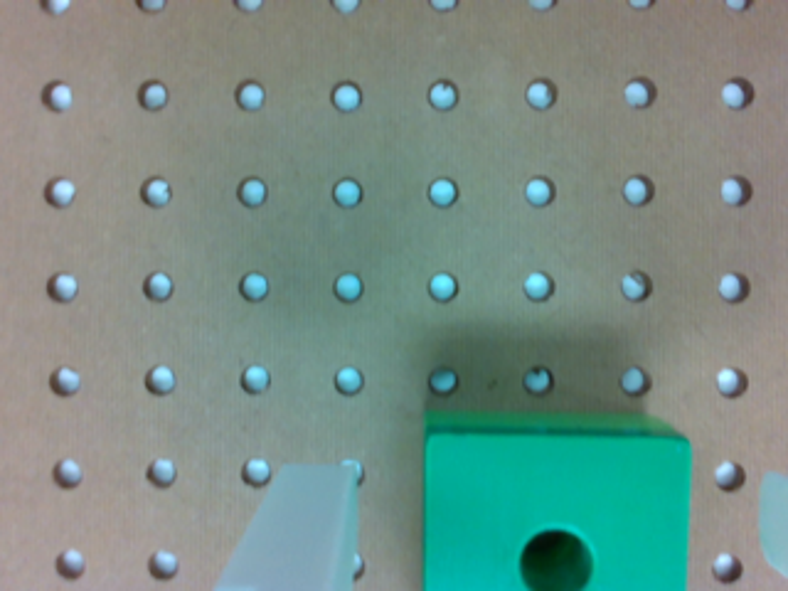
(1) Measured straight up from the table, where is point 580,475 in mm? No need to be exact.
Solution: It's 29 mm up.
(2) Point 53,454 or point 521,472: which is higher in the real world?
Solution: Point 521,472 is higher.
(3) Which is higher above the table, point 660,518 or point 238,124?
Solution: Point 660,518 is higher.
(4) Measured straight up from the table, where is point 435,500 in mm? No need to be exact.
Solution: Its height is 28 mm.
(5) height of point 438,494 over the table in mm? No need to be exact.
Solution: It's 28 mm up.
